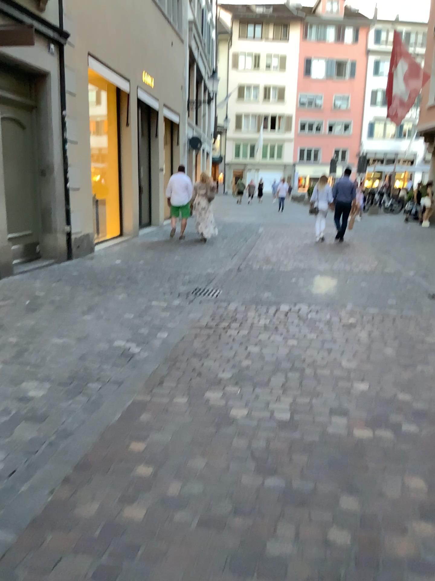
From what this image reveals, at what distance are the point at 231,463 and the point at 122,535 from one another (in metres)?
0.63

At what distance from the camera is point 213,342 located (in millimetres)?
4082

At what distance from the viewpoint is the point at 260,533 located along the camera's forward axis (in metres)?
1.84

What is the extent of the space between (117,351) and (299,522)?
236 cm

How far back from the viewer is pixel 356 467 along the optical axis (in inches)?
89.4

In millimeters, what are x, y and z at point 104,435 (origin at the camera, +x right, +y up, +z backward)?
(-590, -795, -2533)

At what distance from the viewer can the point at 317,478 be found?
7.13ft

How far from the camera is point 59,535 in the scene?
72.1 inches

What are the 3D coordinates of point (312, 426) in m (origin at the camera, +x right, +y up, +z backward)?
(0.53, -0.79, -2.67)

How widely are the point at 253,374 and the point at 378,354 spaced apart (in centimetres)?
102

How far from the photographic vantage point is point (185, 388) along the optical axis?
3145 mm

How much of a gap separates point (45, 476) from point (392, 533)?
1.47 m

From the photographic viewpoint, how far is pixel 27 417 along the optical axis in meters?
2.71

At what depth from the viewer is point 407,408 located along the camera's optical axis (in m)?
2.79

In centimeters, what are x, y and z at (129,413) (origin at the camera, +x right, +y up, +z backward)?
(-51, -75, -279)

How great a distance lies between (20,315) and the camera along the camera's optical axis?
15.7 ft

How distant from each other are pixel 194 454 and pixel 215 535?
0.54m

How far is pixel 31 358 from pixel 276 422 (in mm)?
2030
